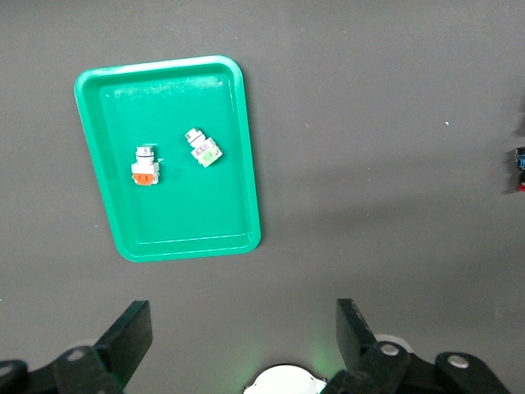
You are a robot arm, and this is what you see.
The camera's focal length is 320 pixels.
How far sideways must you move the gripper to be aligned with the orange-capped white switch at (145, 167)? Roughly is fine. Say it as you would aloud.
left by one hundred eighty-nine millimetres
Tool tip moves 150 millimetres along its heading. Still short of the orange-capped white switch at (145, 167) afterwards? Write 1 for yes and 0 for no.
1
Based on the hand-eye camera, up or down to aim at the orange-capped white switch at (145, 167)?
up
